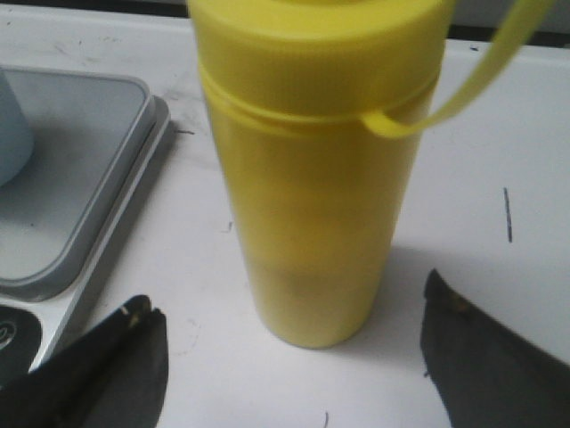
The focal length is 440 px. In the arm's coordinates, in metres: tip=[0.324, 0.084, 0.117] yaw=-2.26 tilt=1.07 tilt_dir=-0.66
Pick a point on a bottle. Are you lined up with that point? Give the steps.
Bottle: pixel (316, 169)
Where the gripper would land, going straight down: (307, 423)
Error right in the picture: about 0.007 m
Error up in the picture: about 0.024 m
Picture right, in the arm's axes = (cos(yaw), sin(yaw)) = (cos(-2.26), sin(-2.26)) = (-0.636, -0.772)
Picture up, in the arm's axes = (-sin(yaw), cos(yaw)) = (0.772, -0.636)
Move = error right * picture right + error up * picture up = 0.007 * (-0.636, -0.772) + 0.024 * (0.772, -0.636) = (0.014, -0.021) m
Target = tip + move = (0.324, 0.084) + (0.014, -0.021) = (0.338, 0.063) m
Length of the move = sqrt(0.014^2 + (-0.021)^2) = 0.025 m
Lined up (within 0.02 m)? 0.025 >= 0.02, so no
